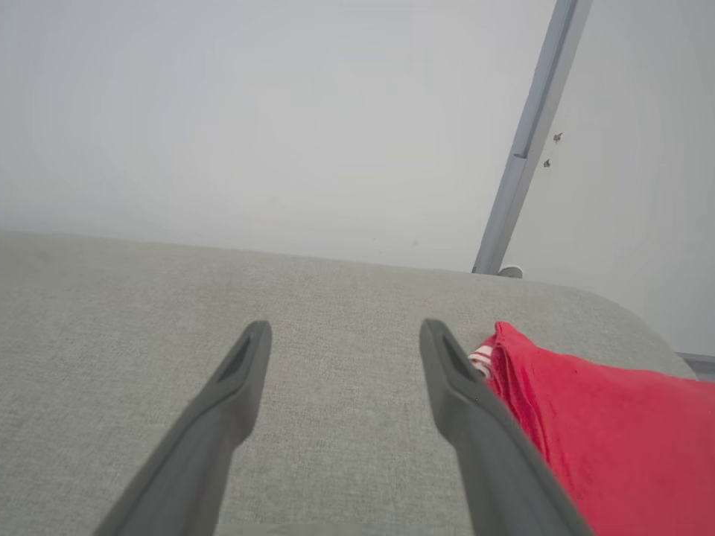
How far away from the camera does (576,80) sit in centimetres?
50.0

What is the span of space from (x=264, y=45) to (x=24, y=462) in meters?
0.466

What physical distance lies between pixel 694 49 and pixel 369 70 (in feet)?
1.441

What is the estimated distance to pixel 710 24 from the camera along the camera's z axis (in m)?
0.475

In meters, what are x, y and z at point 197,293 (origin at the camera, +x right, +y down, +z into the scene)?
(-0.142, 0.023, 0.319)

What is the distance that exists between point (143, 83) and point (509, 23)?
1.532ft

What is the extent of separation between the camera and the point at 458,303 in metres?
0.363

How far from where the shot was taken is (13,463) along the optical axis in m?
0.179

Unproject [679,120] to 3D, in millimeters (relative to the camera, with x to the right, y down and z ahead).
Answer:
(467, -213, 537)

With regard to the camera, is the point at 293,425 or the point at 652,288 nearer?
the point at 293,425

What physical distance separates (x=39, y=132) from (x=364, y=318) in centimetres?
52.0

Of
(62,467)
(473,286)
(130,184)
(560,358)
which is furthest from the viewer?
(130,184)

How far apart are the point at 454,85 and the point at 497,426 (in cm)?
50.5

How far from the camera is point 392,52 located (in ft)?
1.512

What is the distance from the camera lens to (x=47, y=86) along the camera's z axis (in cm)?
44.0

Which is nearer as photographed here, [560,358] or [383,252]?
[560,358]

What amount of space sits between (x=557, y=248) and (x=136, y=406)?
64.2cm

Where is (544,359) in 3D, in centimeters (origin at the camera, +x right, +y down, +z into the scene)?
(11.4, 5.6, 22.9)

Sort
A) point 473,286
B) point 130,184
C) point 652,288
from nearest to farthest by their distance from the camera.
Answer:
point 473,286
point 130,184
point 652,288

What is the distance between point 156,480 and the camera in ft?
0.192

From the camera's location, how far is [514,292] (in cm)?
40.6

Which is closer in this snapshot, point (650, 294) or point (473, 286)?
point (473, 286)

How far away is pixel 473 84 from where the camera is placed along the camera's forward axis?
0.489m
